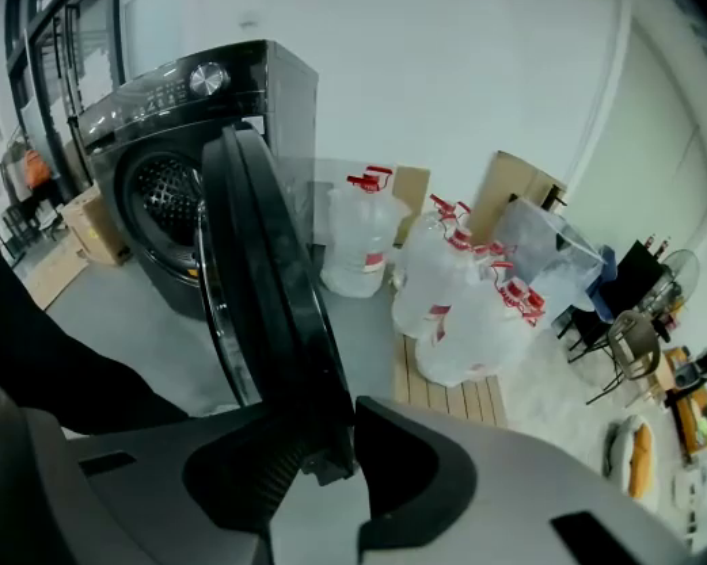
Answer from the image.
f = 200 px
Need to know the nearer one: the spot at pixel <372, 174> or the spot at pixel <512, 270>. spot at pixel <372, 174>
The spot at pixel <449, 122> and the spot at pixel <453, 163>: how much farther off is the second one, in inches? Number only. 5.5
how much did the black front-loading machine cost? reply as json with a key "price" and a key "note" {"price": null, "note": "can't tell the price from the photo"}
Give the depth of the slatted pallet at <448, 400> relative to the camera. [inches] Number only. 28.9
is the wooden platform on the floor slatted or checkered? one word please slatted
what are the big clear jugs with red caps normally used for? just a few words holding water or other liquids
